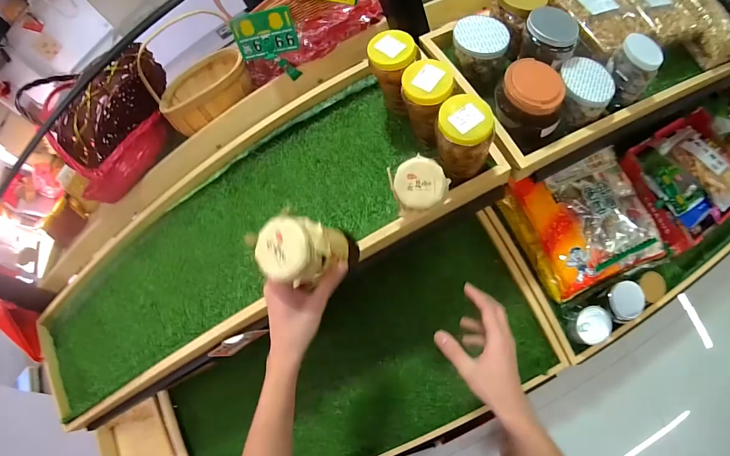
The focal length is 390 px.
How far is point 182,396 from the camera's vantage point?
108.6cm

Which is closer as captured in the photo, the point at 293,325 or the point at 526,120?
the point at 293,325

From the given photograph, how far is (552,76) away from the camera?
1.697 feet

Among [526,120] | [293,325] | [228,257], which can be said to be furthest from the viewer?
[228,257]

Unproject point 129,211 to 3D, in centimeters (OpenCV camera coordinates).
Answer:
(-57.6, -6.1, 81.8)

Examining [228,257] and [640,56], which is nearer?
[640,56]

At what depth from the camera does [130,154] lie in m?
0.75

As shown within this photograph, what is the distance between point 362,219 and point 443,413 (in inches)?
22.65

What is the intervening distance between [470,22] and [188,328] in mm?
773

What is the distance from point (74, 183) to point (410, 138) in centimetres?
99.0

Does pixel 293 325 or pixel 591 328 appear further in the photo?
pixel 591 328

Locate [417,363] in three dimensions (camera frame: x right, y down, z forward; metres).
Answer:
(0.130, 0.332, 0.901)

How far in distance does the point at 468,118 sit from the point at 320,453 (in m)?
0.90

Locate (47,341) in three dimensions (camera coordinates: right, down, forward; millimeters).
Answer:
(-880, 262, 749)

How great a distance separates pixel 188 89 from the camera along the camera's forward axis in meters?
0.95

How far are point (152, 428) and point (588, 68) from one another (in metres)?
1.70

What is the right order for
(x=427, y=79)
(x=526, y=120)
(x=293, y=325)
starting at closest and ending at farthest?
(x=293, y=325) → (x=427, y=79) → (x=526, y=120)

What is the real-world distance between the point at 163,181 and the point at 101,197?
0.16m

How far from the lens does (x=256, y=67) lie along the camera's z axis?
896 millimetres

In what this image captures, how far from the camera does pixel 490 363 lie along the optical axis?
41.8 cm

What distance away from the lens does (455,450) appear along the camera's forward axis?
1481 mm

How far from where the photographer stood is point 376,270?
2.992 feet

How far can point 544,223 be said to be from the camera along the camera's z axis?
0.85m
